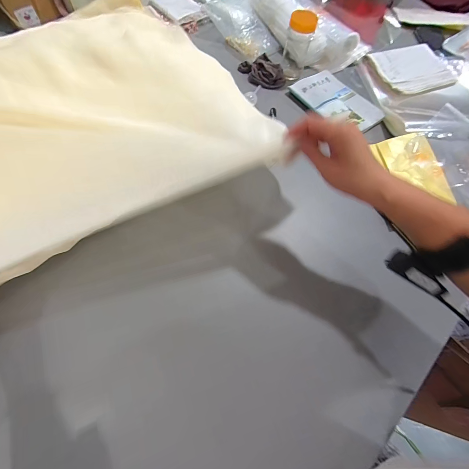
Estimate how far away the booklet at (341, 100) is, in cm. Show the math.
Opposite edges: (303, 78), (371, 128)
Actual size ~ 20.5 cm
Apparent size = sqrt((371 - 303)**2 + (128 - 78)**2) = 84 px
Focal length ~ 250 px
Distance = focal length * actual size / apparent size = 250 * 20.5 / 84 = 61.0 cm
